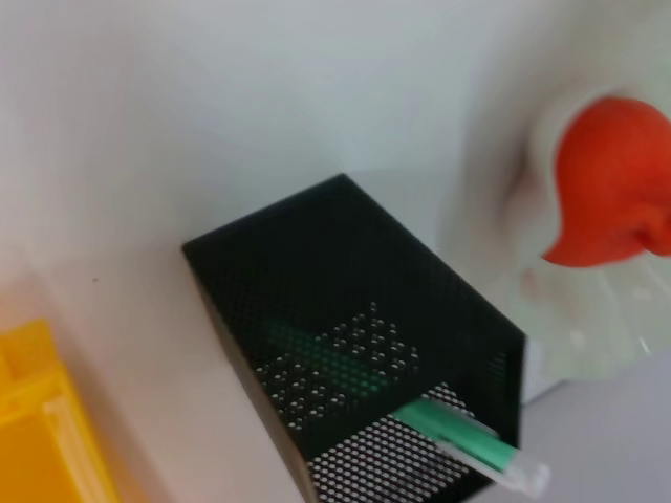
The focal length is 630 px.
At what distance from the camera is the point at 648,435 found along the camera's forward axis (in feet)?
1.323

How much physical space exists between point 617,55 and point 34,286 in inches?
10.30

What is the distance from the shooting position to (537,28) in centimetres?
26.3

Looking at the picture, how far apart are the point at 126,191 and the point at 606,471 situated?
330 mm

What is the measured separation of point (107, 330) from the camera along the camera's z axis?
241mm

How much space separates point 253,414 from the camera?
30.5 centimetres

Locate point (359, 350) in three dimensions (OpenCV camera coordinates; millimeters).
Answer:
(5, 28, 184)

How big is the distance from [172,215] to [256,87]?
0.054m

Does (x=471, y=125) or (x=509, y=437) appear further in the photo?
(x=471, y=125)

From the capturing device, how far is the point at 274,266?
0.218 metres

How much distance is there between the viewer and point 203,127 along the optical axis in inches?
8.52

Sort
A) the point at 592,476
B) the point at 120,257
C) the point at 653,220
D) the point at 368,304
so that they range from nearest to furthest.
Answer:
the point at 368,304 → the point at 120,257 → the point at 653,220 → the point at 592,476

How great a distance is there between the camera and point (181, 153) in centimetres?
21.7

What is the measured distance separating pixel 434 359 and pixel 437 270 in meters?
0.037

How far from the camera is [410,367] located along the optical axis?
0.176m

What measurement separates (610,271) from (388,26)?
0.689ft

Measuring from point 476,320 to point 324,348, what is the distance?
0.148 ft

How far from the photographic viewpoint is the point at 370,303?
197mm

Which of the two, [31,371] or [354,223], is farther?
[354,223]

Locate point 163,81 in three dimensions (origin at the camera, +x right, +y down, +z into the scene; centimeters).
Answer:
(-5.7, -5.4, 20.2)

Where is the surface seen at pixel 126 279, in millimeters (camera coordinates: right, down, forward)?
(-79, 10, 233)

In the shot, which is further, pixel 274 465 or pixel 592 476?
pixel 592 476

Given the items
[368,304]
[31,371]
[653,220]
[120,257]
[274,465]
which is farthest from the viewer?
[274,465]
